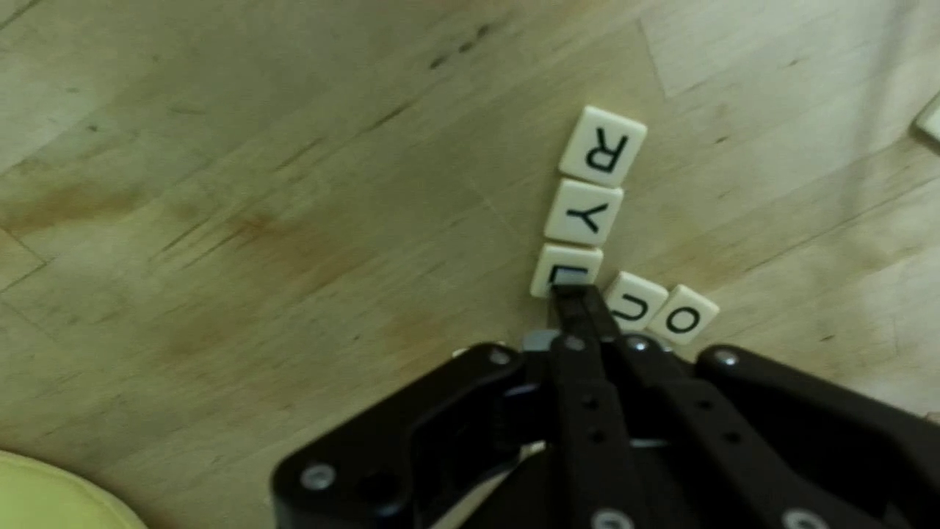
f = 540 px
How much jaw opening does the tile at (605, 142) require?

19 millimeters

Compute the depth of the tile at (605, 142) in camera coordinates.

144 millimeters

